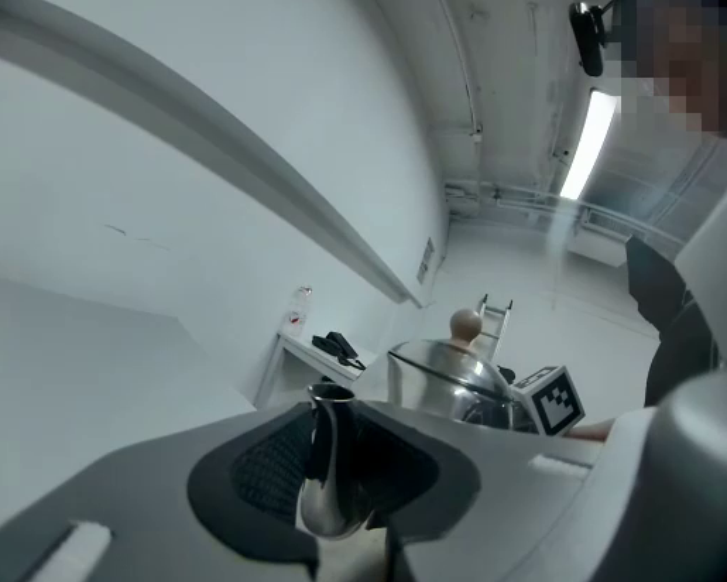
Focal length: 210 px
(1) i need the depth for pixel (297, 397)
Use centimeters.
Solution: Relative to the camera, pixel (297, 397) sits at a depth of 137.6 centimeters.
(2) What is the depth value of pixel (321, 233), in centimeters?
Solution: The z-distance from the camera to pixel (321, 233) is 120.4 centimeters.
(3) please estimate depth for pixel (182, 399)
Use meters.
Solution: Looking through the camera, pixel (182, 399) is about 0.272 meters away.
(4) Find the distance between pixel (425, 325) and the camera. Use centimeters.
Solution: The distance from the camera to pixel (425, 325) is 306.3 centimeters.
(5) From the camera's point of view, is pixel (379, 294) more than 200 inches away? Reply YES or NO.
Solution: NO
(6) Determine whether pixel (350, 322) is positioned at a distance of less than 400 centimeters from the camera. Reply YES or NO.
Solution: YES
